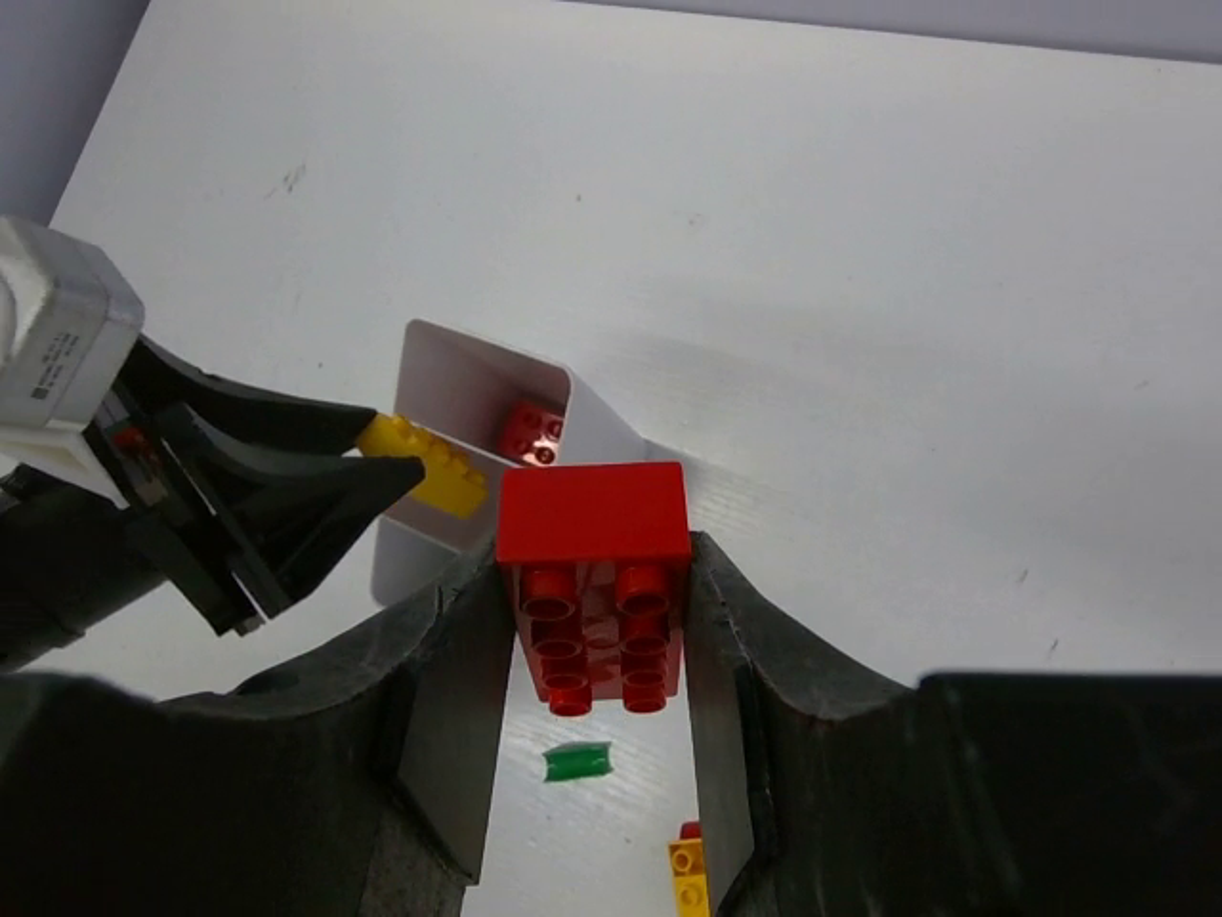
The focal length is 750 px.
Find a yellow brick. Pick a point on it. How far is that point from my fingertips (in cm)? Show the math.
Where the fingertips would meet: pixel (599, 548), depth ≈ 14.9 cm
Yellow brick: pixel (455, 488), depth ≈ 36.3 cm
Ahead = object depth − fingertip depth = 36.3 − 14.9 = 21.4 cm
Right of the fingertips ≈ -7.7 cm
Down from the fingertips ≈ -0.2 cm
Total distance = √(ahead² + right² + down²) = √(21.4² + (-7.7)² + (-0.2)²) = 22.7 cm
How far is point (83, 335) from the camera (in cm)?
19.2
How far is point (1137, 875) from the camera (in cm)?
2.9
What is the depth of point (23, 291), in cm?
17.8
